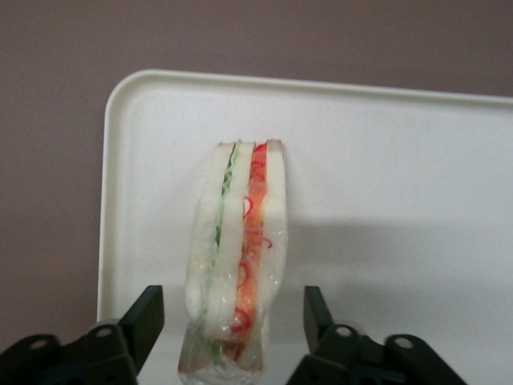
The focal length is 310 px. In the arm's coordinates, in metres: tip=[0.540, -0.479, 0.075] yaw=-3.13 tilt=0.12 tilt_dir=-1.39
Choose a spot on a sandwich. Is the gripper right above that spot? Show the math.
Sandwich: pixel (240, 249)
Where the gripper would land: (235, 296)
Offset right in the picture ≈ 0.003 m
Offset up in the picture ≈ 0.025 m
Picture right, in the arm's axes = (cos(yaw), sin(yaw)) = (cos(-3.13), sin(-3.13)) = (-1.000, -0.012)
Picture up, in the arm's axes = (-sin(yaw), cos(yaw)) = (0.012, -1.000)
Move = offset right × picture right + offset up × picture up = 0.003 × (-1.000, -0.012) + 0.025 × (0.012, -1.000) = (-0.003, -0.025) m
Goal = tip + move = (0.540, -0.479) + (-0.003, -0.025) = (0.537, -0.504) m
Distance to move = √((-0.003)² + (-0.025)²) = 0.025 m
Lined up (within 0.02 m)? 0.025 ≥ 0.02, so no
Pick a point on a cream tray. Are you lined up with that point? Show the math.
Cream tray: pixel (385, 160)
Where the gripper would land: (235, 296)
Offset right in the picture ≈ 0.106 m
Offset up in the picture ≈ 0.075 m
Picture right, in the arm's axes = (cos(yaw), sin(yaw)) = (cos(-3.13), sin(-3.13)) = (-1.000, -0.012)
Picture up, in the arm's axes = (-sin(yaw), cos(yaw)) = (0.012, -1.000)
Move = offset right × picture right + offset up × picture up = 0.106 × (-1.000, -0.012) + 0.075 × (0.012, -1.000) = (-0.105, -0.076) m
Goal = tip + move = (0.540, -0.479) + (-0.105, -0.076) = (0.435, -0.555) m
Distance to move = √((-0.105)² + (-0.076)²) = 0.130 m
Lined up (within 0.02 m)? 0.130 ≥ 0.02, so no
